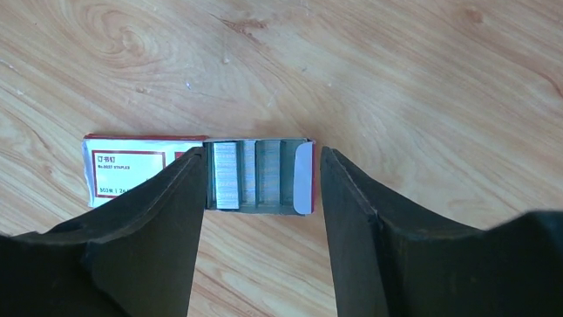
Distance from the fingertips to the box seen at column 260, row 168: 0.048 metres.
